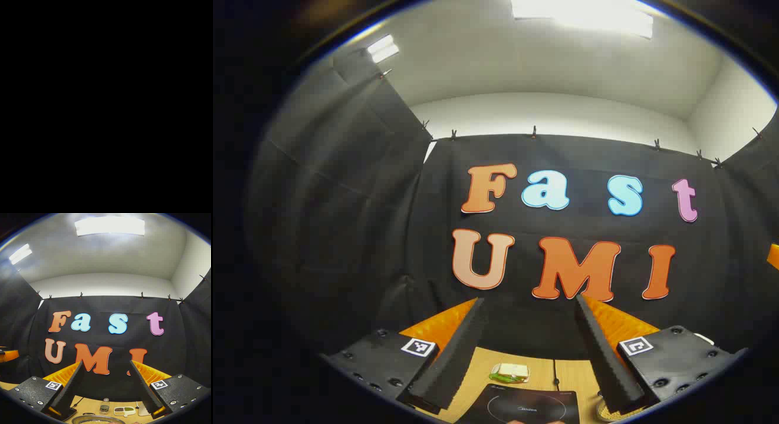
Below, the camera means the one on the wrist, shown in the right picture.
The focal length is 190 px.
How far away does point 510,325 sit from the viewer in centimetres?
73.4

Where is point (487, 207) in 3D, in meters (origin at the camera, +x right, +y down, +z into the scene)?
(-0.044, -0.025, 0.944)

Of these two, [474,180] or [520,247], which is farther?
[474,180]

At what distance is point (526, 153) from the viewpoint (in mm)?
1020

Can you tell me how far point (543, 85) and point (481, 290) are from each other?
8.990ft

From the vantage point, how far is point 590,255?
72.1cm

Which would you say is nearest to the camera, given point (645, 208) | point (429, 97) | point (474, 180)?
point (645, 208)

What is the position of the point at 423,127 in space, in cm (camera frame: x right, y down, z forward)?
(-53.8, -66.3, 114.6)

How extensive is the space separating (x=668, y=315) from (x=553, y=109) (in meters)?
2.639

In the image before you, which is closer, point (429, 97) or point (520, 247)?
point (520, 247)

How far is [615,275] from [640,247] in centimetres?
18.4

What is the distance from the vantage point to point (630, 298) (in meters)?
0.575

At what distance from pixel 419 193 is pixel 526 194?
0.620 meters

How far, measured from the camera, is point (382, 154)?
2.687 feet

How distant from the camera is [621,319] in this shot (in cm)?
8.5

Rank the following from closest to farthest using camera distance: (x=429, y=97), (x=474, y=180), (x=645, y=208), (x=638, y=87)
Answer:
(x=645, y=208) < (x=474, y=180) < (x=638, y=87) < (x=429, y=97)

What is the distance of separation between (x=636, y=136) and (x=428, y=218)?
2.450 m

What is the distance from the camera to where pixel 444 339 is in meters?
0.088

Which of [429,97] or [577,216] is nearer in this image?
[577,216]

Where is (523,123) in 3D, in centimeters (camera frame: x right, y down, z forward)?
(30.1, -124.8, 209.8)

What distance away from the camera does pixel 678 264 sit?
515 millimetres

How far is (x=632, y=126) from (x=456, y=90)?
2601 millimetres

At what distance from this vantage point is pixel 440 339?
0.285ft
